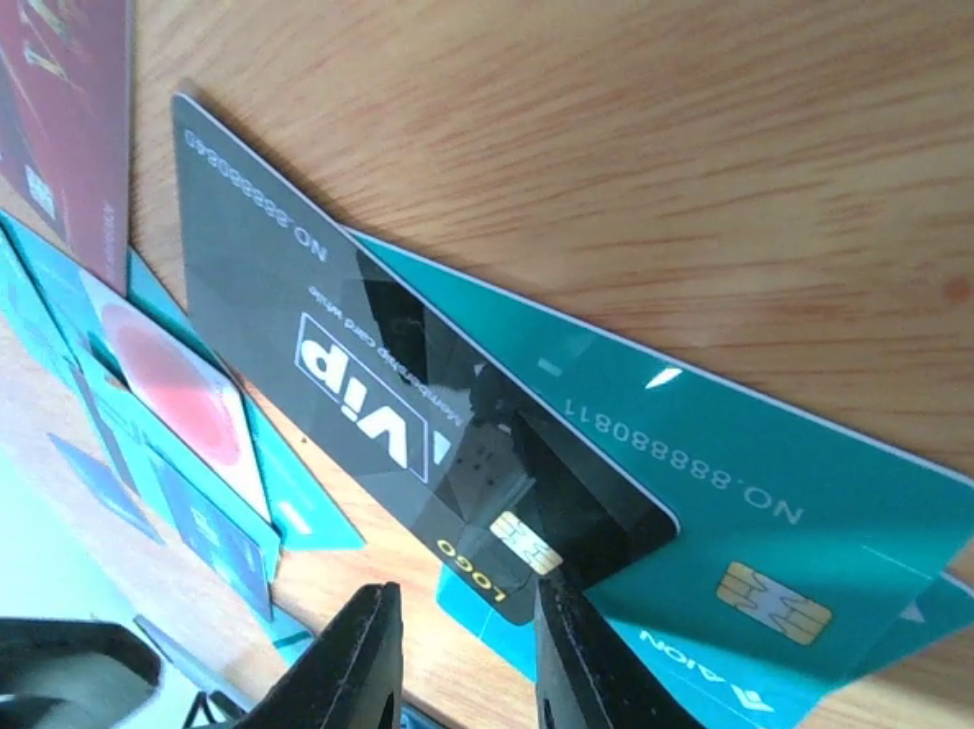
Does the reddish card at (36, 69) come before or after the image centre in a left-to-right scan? before
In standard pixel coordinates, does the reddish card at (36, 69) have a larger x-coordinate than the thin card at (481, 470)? no
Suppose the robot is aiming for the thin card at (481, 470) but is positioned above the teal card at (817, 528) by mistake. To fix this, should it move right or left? left
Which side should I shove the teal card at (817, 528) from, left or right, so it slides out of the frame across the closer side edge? left
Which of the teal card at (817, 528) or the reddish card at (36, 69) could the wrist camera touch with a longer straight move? the reddish card
